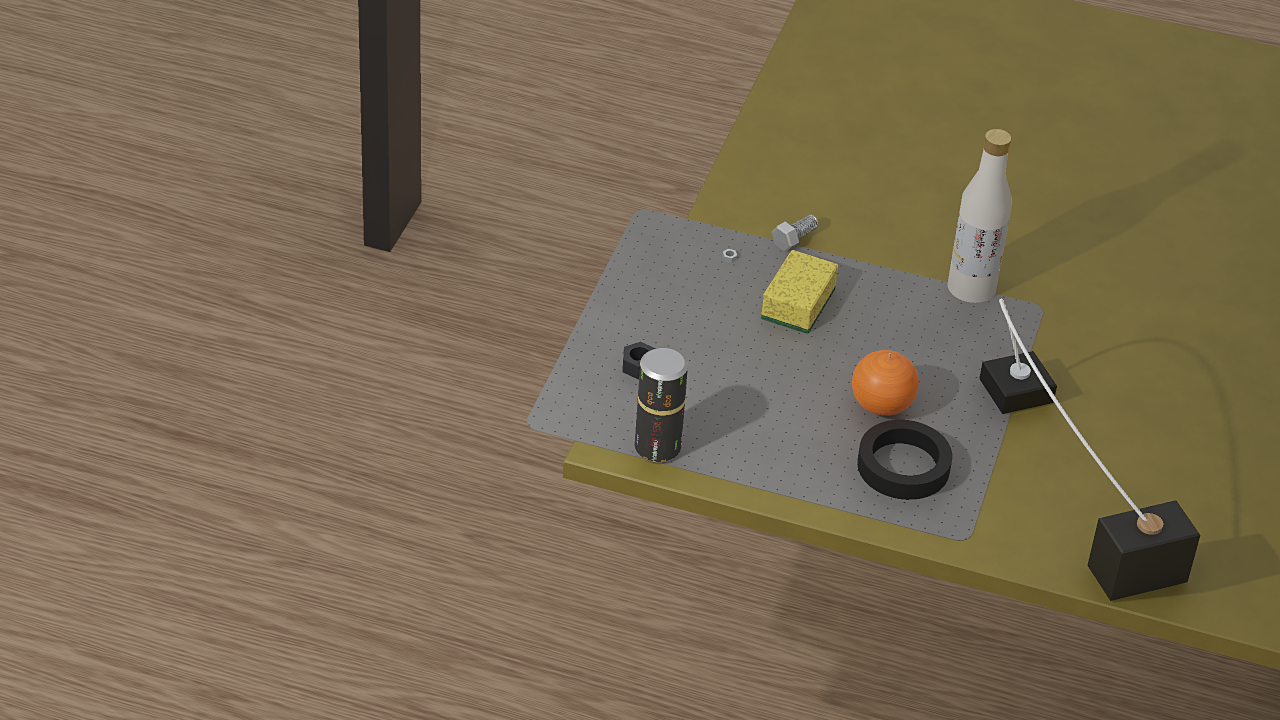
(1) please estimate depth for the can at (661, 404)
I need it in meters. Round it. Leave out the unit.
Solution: 3.0
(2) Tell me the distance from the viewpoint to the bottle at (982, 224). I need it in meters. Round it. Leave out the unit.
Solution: 3.2
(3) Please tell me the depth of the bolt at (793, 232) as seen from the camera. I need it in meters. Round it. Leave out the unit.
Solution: 3.3
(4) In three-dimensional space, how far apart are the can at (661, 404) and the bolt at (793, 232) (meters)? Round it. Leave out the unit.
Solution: 0.4
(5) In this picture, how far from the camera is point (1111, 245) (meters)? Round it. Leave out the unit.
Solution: 3.4
